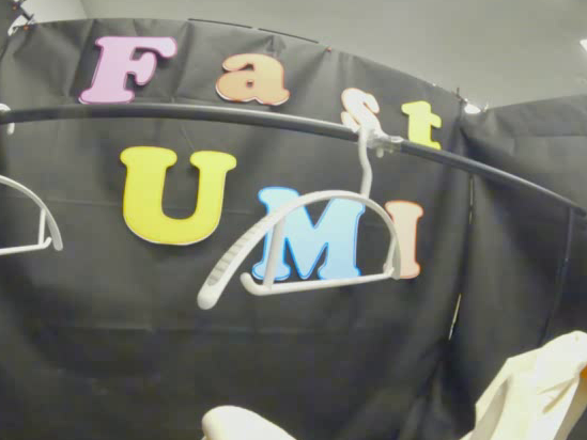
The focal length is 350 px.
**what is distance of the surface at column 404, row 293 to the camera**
~44.7 centimeters.

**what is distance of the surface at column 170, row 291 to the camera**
~31.9 centimeters.

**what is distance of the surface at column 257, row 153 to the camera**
~38.7 centimeters.

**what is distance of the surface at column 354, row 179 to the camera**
~43.0 centimeters.

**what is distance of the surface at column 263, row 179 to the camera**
~38.6 centimeters.

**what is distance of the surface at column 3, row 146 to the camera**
~27.4 centimeters.

